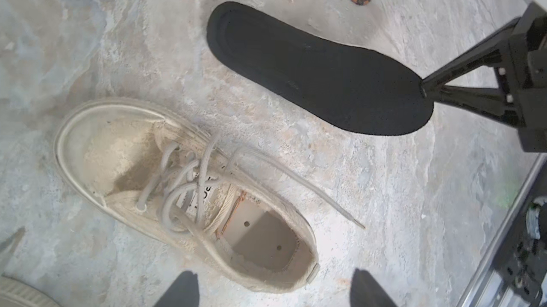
Give the distance from the end effector fingertips to the black insole. (Unit: millimetres) A rough figure will do. The gap from the gripper tips to the black insole is around 247 millimeters.
Sideways adjustment for the empty shoe in millimetres? A rough figure will do. The side-to-side move that centers the gripper on the empty shoe is 62 millimeters left.
How far forward, along the gripper's axis, is the empty shoe from the tips of the jaws in millimetres? A rough figure will do. The along-axis distance from the fingertips to the empty shoe works out to 99 millimeters.
